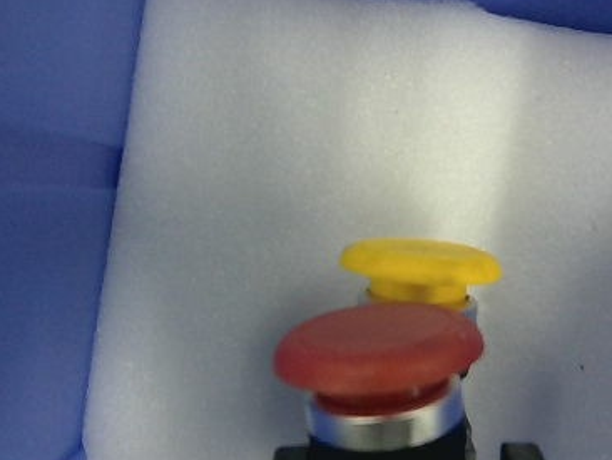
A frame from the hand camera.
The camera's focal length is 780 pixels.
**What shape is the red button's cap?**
Round, like a mushroom cap.

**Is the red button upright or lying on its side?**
The red button is upright.

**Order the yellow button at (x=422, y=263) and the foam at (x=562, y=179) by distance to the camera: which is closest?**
the yellow button

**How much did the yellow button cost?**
Can't tell from the photo.

